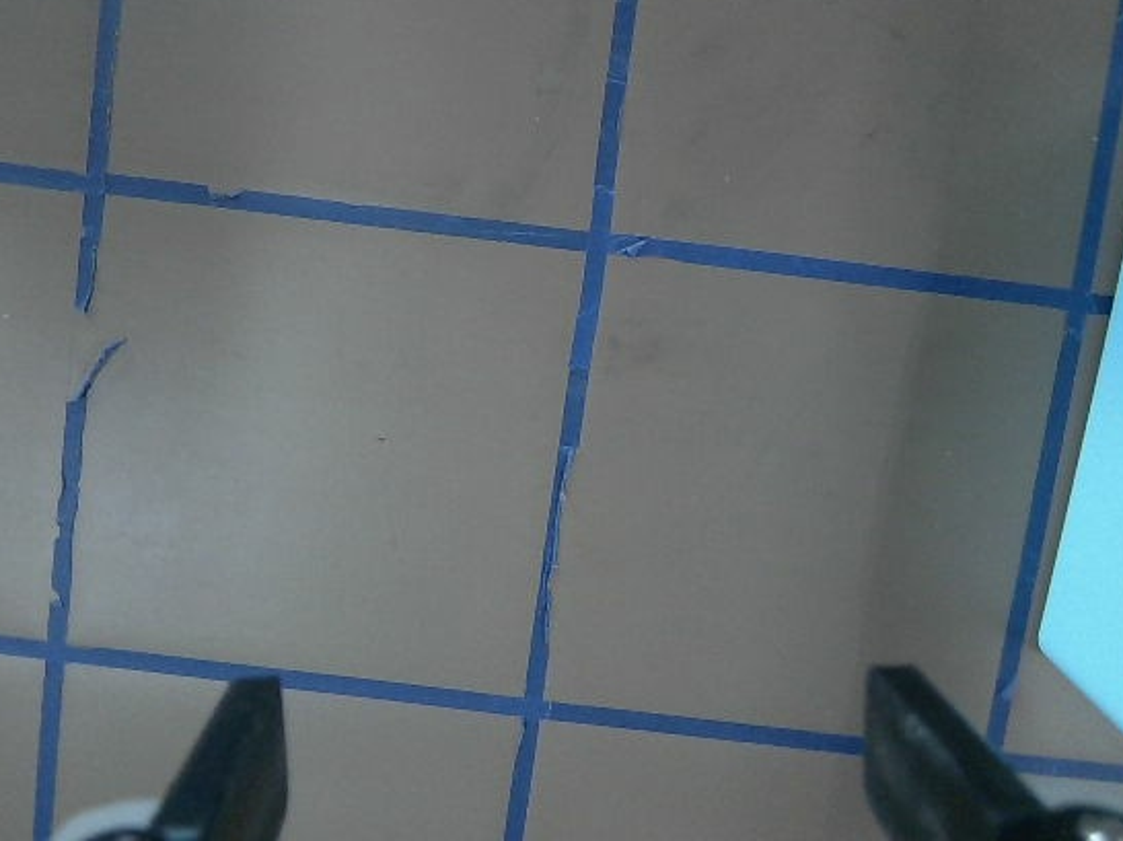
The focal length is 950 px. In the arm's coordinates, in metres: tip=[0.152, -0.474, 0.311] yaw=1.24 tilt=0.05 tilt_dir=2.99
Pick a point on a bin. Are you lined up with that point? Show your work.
Bin: pixel (1115, 554)
Where the gripper would land: (530, 436)
Error right in the picture ≈ 0.264 m
Error up in the picture ≈ -0.050 m
Picture right, in the arm's axes = (cos(yaw), sin(yaw)) = (cos(1.24), sin(1.24)) = (0.325, 0.946)
Picture up, in the arm's axes = (-sin(yaw), cos(yaw)) = (-0.946, 0.325)
Move = error right · picture right + error up · picture up = 0.264 · (0.325, 0.946) + (-0.050) · (-0.946, 0.325) = (0.133, 0.233) m
Goal = tip + move = (0.152, -0.474) + (0.133, 0.233) = (0.285, -0.241) m
Length of the move = √(0.133² + 0.233²) = 0.268 m
Lined up (within 0.02 m)? 0.268 ≥ 0.02, so no
